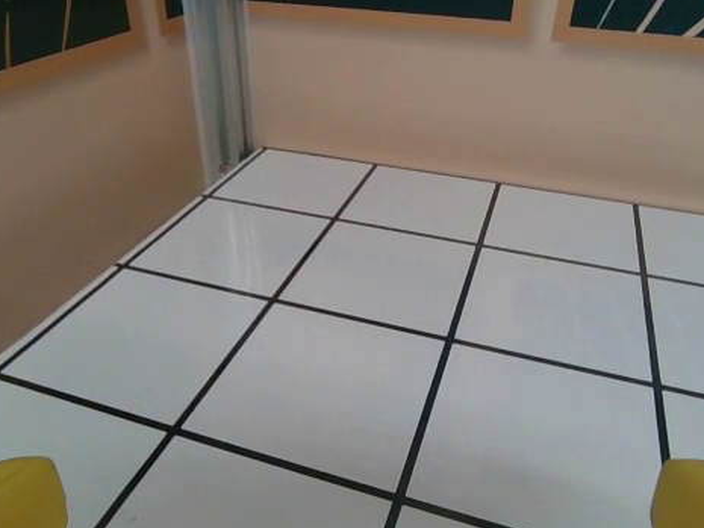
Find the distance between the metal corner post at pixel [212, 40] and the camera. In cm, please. 48.5 centimeters
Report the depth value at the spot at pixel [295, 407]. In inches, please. 10.5 inches
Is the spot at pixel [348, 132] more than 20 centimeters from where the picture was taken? yep
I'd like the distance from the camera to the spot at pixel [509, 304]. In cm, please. 33.5 centimeters
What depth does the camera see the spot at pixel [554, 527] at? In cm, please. 21.8 centimeters
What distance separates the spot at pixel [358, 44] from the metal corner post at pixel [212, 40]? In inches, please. 4.6 inches
